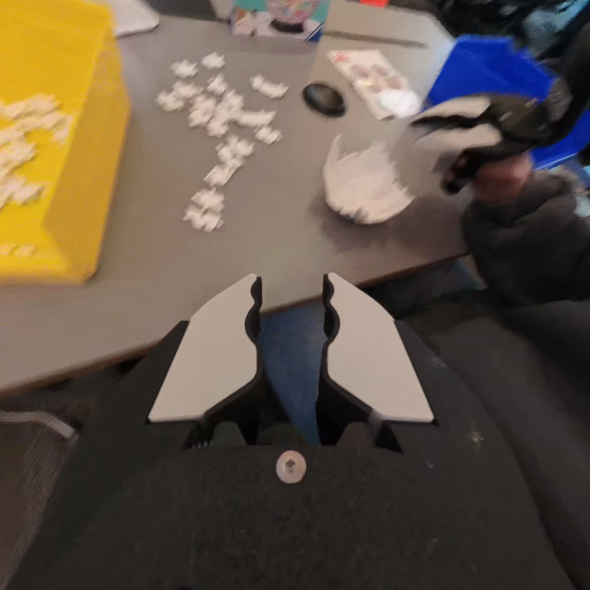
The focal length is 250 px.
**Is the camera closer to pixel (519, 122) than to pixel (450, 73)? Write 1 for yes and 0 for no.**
1

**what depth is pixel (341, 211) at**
approx. 32.6 centimeters

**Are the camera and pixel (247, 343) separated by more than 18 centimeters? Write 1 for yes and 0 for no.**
0

